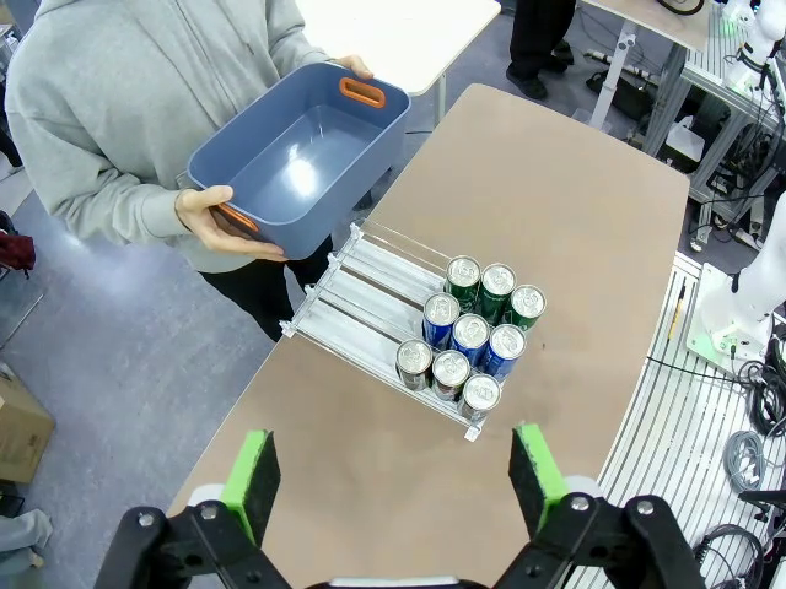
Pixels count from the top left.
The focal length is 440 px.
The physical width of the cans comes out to 4.8 cm.
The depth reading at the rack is 79.3 cm.
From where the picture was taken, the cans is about 60.1 cm away.
